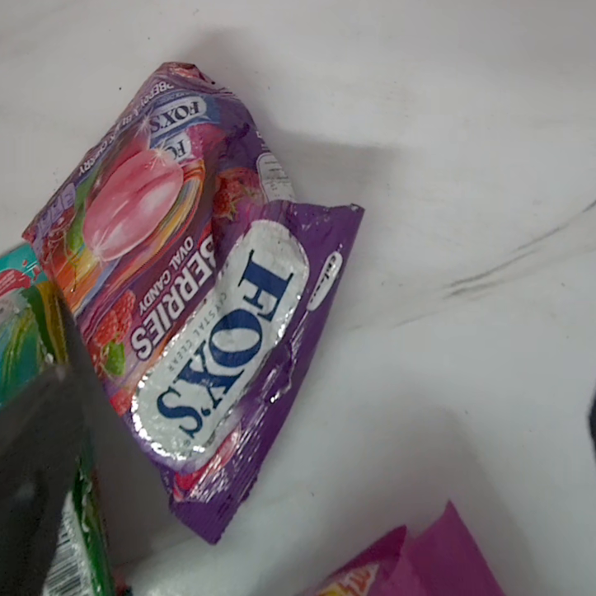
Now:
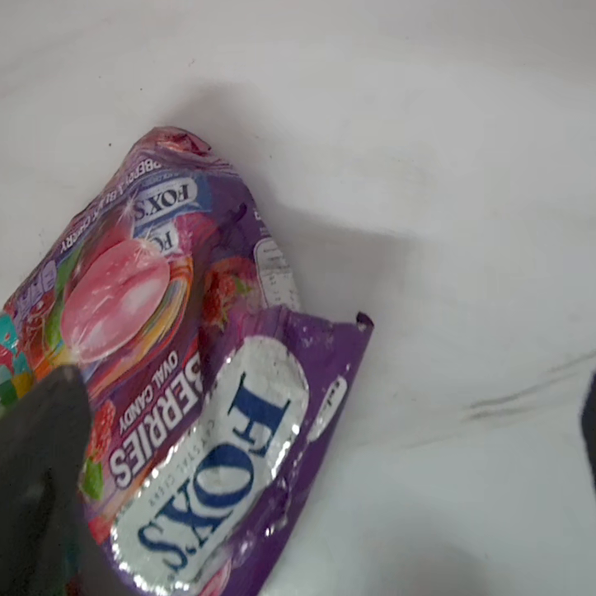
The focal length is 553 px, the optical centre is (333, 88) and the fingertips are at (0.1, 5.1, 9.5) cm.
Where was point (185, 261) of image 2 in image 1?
[198, 164]
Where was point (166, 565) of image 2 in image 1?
[183, 430]
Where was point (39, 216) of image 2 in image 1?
[51, 160]
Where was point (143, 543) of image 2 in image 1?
[161, 410]
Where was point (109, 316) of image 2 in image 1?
[127, 219]
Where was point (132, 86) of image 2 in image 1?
[140, 37]
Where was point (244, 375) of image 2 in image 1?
[252, 252]
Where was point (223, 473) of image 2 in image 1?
[236, 334]
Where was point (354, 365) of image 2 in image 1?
[347, 244]
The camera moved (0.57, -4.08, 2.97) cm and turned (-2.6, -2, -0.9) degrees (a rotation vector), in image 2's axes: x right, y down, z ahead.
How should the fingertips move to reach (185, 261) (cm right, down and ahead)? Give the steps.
In image 1: (198, 164)
Lens distortion: small
Corrected for the turn = (198, 164) rotated by (2.6, 2, 0.9) degrees = (218, 136)
Disparity in y = 136 − 261 = -125 px
Pixels from centre = 136 − 88 = 48 px
Depth = (focal length × move down − pixels from centre × move ahead) ÷ disparity = (553 × (-4.08) − 48 × 2.97) ÷ (-125) = (-2256.24 − 142.56) ÷ (-125) = -2398.8 ÷ (-125) = 19.2 cm
Right of the camera ≈ -5.1 cm
Down from the camera ≈ 5.6 cm
From the fingertips = (right, down, depth) − fingertips = (-5.1, 5.6, 19.2) − (0.1, 5.1, 9.5) = (-5.2, 0.5, 9.7) cm
Between the fingers? no
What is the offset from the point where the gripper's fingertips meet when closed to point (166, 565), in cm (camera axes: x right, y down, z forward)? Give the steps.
In image 1: (183, 430)
Lens distortion: small
Corrected for the turn = (183, 430) rotated by (2.6, 2, 0.9) degrees = (202, 391)
Disparity in y = 391 − 565 = -174 px
Pixels from centre = 391 − 88 = 303 px
Depth = (focal length × move down − pixels from centre × move ahead) ÷ disparity = (553 × (-4.08) − 303 × 2.97) ÷ (-174) = (-2256.24 − 899.91) ÷ (-174) = -3156.15 ÷ (-174) = 18.1 cm
Right of the camera ≈ -5.5 cm
Down from the camera ≈ 14.6 cm
From the fingertips = (right, down, depth) − fingertips = (-5.5, 14.6, 18.1) − (0.1, 5.1, 9.5) = (-5.6, 9.5, 8.6) cm
Between the fingers? no
